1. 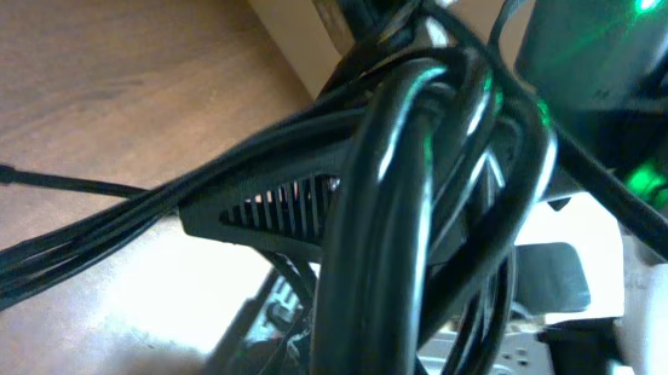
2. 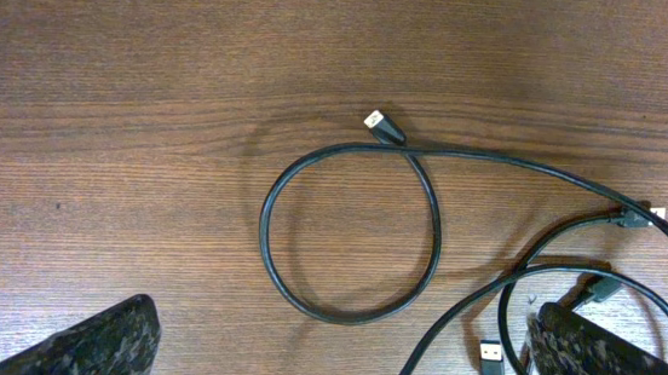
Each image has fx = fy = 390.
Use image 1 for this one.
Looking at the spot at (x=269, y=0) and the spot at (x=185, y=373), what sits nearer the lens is the spot at (x=185, y=373).
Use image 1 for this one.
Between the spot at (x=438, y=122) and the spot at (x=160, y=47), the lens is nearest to the spot at (x=438, y=122).
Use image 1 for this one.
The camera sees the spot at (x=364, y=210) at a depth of 6.2 cm.
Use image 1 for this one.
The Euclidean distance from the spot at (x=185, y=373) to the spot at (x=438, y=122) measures 46.2 cm.
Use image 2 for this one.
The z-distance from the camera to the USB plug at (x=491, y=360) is 26.1 cm.
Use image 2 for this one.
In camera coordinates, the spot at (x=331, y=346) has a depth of 26.2 cm.
